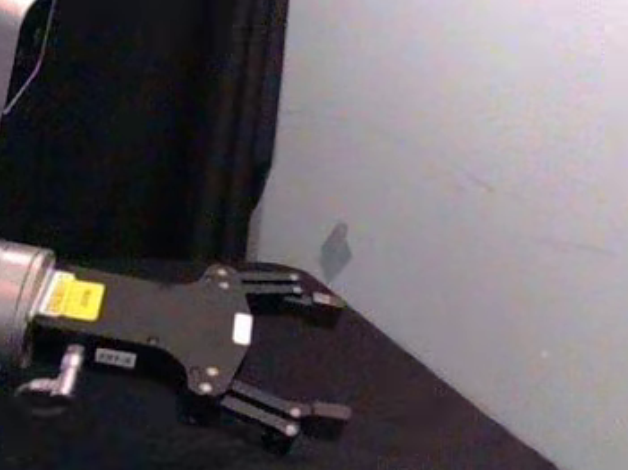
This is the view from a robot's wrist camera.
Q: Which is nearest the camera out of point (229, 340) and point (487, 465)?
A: point (229, 340)
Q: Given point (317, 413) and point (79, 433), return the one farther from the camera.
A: point (79, 433)
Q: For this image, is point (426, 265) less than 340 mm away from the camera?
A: No
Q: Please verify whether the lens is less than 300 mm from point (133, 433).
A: No
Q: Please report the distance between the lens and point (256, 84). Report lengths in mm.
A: 947
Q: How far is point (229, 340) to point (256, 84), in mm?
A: 660
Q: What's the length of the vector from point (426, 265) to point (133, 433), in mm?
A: 318
